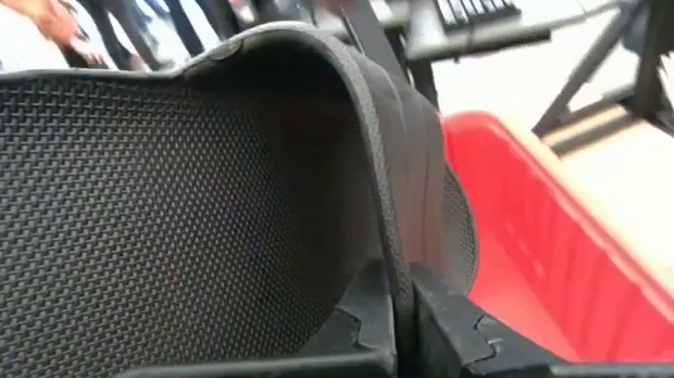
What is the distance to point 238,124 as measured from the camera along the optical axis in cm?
14.0

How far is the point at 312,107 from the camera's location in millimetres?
146

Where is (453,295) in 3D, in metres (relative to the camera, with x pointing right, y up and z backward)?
(0.023, -0.021, -0.080)

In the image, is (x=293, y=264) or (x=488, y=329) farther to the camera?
(x=293, y=264)

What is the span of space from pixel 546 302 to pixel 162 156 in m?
0.436

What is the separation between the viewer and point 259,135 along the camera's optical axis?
143 millimetres

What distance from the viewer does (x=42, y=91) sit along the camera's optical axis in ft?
0.398

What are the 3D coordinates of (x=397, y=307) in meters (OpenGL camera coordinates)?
(0.013, -0.024, -0.082)

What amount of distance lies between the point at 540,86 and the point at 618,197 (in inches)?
11.26

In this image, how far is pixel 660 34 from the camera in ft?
1.682

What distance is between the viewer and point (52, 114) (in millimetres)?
122

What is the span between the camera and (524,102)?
2.331ft

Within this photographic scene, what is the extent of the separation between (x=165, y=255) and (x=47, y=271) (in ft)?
0.101

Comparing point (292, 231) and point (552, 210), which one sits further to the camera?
point (552, 210)

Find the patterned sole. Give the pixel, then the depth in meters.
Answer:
(146,212), 0.129 meters

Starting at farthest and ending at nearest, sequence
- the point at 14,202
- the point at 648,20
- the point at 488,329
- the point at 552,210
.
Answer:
the point at 648,20
the point at 552,210
the point at 14,202
the point at 488,329

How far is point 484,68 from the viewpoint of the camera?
2.720ft

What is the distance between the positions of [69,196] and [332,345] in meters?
0.101
